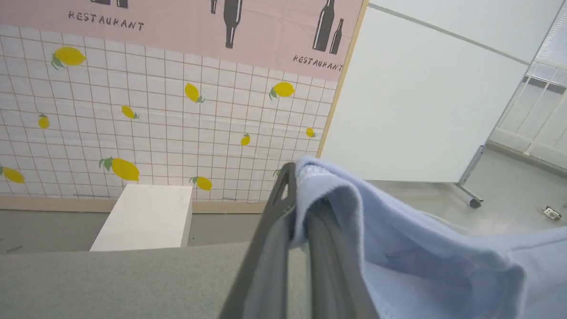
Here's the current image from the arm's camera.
So how far away from us is point (x=397, y=85) in this picture (mm)?
Answer: The depth is 1052 mm.
distance the white box at pixel (x=144, y=218) and the lemon-tiled wall at pixel (x=151, y=123)
(in mm)
Answer: About 296 mm, straight-line.
Distance of the lemon-tiled wall at pixel (x=151, y=123) from the lens (mm)?
Answer: That's 730 mm.
Depth check: is point (x=233, y=258) in front of the white box at pixel (x=144, y=218) from the camera's point of view? Reply YES or NO.
Answer: YES
As seen in the photo, which lies farther from the camera: point (x=212, y=239) or point (x=69, y=52)?
Answer: Farther: point (x=212, y=239)
Checking: how far is point (x=351, y=17) from my camera right now (mm)?
Answer: Roughly 699 mm.
